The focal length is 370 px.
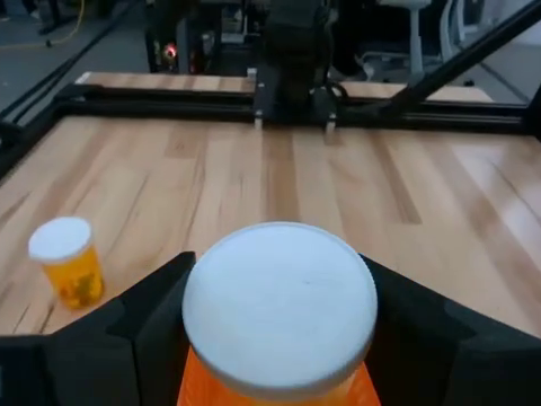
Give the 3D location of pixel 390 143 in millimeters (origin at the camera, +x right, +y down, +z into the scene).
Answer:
(169, -84, 535)

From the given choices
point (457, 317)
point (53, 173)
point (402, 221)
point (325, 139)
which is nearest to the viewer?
point (457, 317)

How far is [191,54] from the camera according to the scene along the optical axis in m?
1.941

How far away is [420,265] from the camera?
1.163 feet

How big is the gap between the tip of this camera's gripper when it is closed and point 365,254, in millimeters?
269

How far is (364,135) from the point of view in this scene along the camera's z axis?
549 millimetres

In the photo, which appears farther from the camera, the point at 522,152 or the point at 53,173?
the point at 522,152

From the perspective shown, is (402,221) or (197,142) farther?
(197,142)

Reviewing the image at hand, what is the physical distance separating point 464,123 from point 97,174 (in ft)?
1.729

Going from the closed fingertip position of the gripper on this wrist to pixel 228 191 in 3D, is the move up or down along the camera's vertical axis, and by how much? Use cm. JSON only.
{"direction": "up", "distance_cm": 3.4}

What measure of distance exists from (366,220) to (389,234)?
28 mm

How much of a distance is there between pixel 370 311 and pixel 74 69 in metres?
3.546

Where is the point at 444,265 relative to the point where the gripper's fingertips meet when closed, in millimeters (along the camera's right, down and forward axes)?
(162, 39, 247)

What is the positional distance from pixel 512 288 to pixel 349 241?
0.145 meters

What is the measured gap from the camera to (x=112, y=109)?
0.550 meters

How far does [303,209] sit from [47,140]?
0.371 m

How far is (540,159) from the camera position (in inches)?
20.65

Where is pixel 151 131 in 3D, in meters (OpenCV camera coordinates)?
(-0.176, -0.105, 0.526)

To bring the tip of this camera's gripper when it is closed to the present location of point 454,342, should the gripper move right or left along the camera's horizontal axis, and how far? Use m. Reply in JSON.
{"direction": "right", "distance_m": 0.029}

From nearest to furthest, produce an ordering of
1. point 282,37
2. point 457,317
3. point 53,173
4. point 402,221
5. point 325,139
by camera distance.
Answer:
1. point 457,317
2. point 402,221
3. point 53,173
4. point 282,37
5. point 325,139

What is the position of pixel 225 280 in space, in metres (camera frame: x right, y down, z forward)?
(-0.011, 0.018, 0.087)

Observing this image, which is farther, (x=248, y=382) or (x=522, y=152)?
(x=522, y=152)

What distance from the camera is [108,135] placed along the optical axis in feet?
1.662

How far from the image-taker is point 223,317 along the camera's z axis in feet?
0.264

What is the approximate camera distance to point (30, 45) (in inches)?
133.31

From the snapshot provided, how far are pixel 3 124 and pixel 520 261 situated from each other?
0.603 m

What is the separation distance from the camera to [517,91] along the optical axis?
303.8 cm
